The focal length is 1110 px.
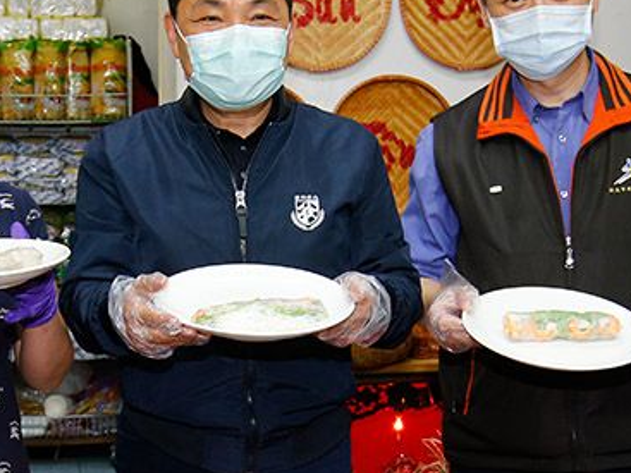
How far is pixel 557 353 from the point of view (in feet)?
7.48

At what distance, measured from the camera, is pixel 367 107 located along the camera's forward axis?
192 inches

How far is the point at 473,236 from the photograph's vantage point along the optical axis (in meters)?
2.67

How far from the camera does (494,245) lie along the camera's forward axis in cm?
263

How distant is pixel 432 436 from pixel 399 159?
124 centimetres

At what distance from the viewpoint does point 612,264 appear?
8.52ft

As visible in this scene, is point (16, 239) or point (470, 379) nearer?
point (16, 239)

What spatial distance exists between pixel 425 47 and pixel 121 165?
2686mm

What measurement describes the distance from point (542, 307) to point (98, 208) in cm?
99

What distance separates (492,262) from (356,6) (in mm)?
2404

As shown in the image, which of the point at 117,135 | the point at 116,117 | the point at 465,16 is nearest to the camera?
the point at 117,135

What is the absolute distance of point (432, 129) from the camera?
9.11 ft

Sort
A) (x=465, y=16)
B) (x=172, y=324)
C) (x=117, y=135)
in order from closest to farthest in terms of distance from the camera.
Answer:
(x=172, y=324)
(x=117, y=135)
(x=465, y=16)

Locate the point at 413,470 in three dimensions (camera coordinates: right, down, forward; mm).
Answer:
(379, 912, 4302)

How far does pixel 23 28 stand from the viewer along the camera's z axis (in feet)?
21.2

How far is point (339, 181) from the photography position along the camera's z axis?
247 centimetres

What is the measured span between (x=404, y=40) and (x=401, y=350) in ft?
4.39

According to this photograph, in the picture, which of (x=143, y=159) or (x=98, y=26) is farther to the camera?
(x=98, y=26)

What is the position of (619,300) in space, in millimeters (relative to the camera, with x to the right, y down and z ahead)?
(689, 149, 2591)

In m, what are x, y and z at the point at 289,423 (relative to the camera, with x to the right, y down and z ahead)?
(-0.06, 0.40, 2.36)

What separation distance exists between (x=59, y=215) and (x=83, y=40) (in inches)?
41.6

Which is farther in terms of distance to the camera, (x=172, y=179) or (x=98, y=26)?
(x=98, y=26)

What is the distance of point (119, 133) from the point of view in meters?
2.50
